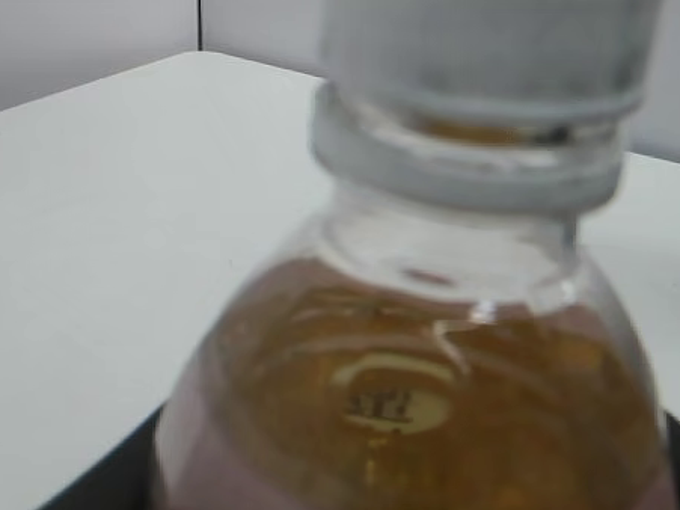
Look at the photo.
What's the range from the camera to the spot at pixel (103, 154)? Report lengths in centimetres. Approximately 52.2 centimetres.
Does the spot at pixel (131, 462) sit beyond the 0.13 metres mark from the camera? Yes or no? No.
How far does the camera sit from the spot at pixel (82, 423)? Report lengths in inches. Approximately 12.1 inches.
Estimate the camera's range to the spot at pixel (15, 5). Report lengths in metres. Approximately 0.621 metres.
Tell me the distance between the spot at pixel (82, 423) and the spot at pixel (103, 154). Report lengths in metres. Approximately 0.262 metres.
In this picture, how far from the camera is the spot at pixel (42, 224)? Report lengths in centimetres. Approximately 43.8 centimetres.
